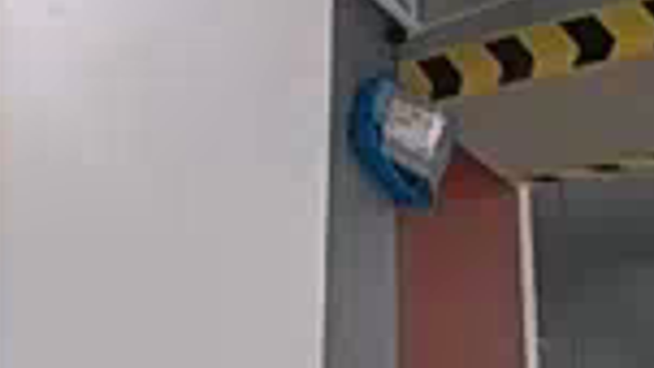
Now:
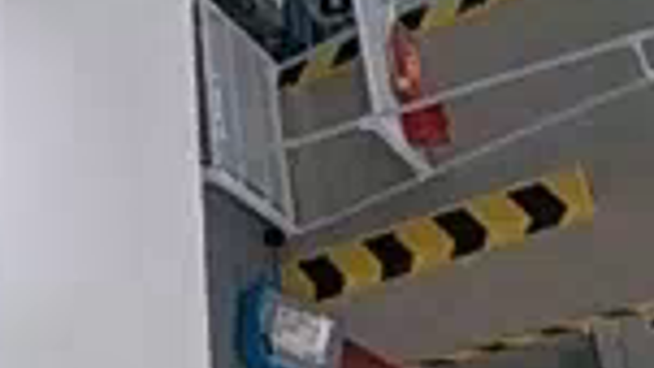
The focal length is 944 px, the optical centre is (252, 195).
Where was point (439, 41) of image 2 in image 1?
out of view
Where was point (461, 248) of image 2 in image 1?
[585, 57]
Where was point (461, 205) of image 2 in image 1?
[591, 11]
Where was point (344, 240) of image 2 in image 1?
[466, 40]
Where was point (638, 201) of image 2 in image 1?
out of view
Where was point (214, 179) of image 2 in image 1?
out of view
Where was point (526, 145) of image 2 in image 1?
out of view
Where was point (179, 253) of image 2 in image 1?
out of view
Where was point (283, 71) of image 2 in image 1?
out of view
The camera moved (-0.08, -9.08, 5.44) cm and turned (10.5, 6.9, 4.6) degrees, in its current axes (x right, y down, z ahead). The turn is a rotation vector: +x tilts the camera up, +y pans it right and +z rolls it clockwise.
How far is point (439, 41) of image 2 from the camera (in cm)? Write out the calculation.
Match in image 1: out of view, so can't triangulate
Depth by eye ~ 250.9 cm
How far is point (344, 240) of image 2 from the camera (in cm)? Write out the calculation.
Match in image 1: (466, 40)
Lens distortion: small
Without the rotation = (466, 40) rotated by (-10.5, -6.9, -4.6) degrees = (341, 204)
Parallax in y = 204 - 240 = -36 px
Pixels from centre = 204 - 195 = 9 px
Depth = (focal length * move down - pixels from centre * move ahead) / parallax = (944 * (-9.08) - 9 * 5.44) / (-36) = (-8571.52 - 48.96) / (-36) = -8620.48 / (-36) = 239.5 cm
